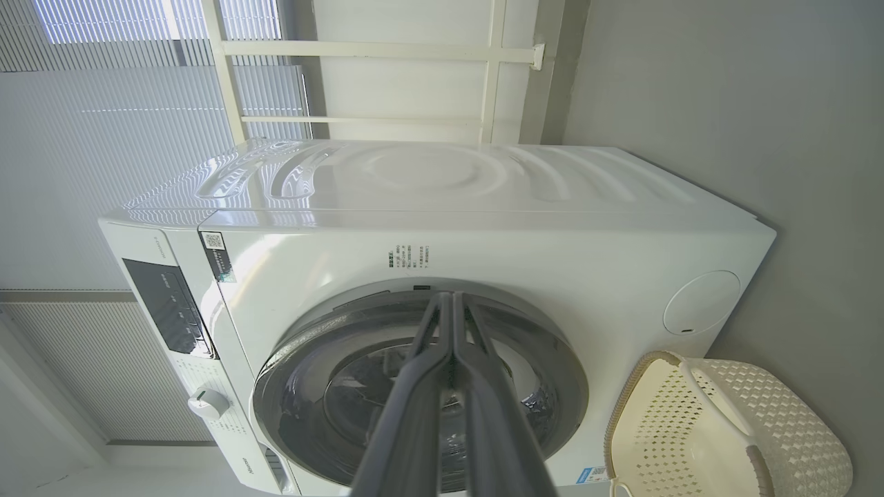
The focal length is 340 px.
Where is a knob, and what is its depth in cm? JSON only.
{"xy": [207, 402], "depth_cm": 43.9}
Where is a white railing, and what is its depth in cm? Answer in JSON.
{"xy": [302, 50], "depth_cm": 83.0}
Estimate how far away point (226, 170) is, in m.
0.462
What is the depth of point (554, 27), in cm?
94.6
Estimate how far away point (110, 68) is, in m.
0.892
